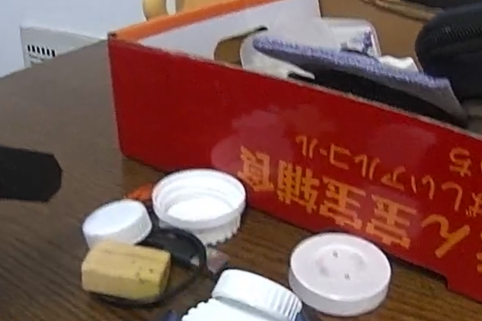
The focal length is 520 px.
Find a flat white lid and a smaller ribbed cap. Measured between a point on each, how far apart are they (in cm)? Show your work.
Flat white lid: at (340, 272), depth ≈ 19.9 cm
Smaller ribbed cap: at (257, 300), depth ≈ 13.7 cm
Offset across the image ≈ 3.5 cm
Depth offset = 19.9 - 13.7 = 6.2 cm
Distance = sqrt(offset across the image^2 + depth offset^2) = sqrt(3.5^2 + 6.2^2) = 7.1 cm
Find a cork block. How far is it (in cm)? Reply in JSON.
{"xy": [126, 272], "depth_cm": 19.2}
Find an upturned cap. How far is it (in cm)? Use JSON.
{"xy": [199, 201], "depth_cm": 22.9}
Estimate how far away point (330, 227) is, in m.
0.224
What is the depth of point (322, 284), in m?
0.194
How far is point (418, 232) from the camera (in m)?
0.196
